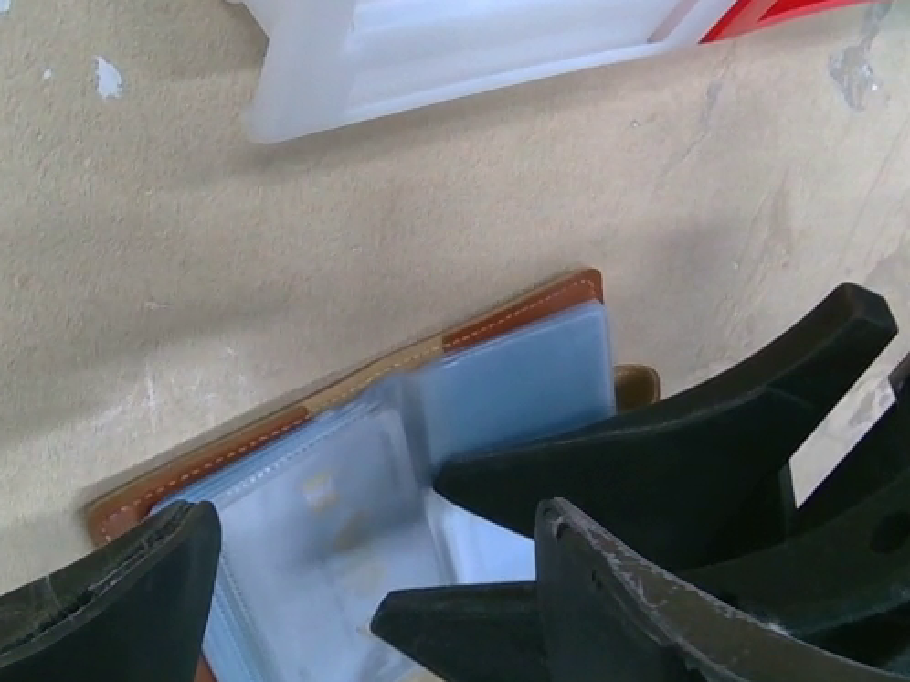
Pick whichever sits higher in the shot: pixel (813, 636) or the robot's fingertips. the robot's fingertips
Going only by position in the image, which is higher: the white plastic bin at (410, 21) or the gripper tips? the white plastic bin at (410, 21)
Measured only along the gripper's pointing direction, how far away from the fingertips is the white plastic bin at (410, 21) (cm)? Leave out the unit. 5.5
